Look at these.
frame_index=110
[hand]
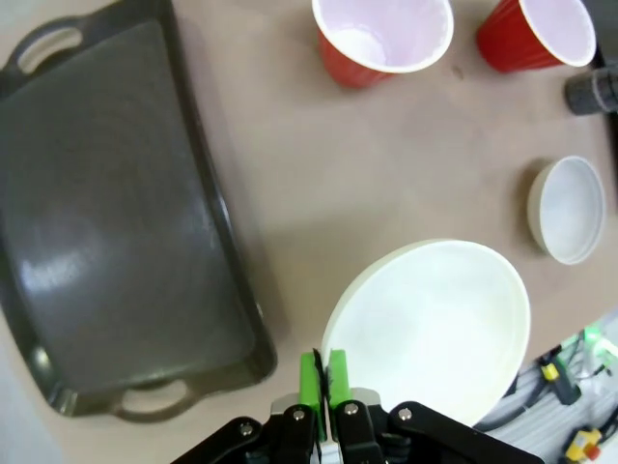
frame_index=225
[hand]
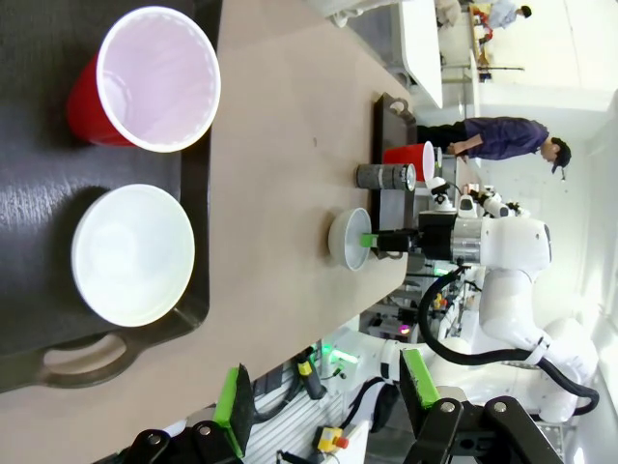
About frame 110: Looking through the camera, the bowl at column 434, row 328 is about 15 cm away.
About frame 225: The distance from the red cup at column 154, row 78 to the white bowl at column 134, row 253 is 16 cm.
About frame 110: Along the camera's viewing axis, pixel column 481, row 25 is 28 cm out.
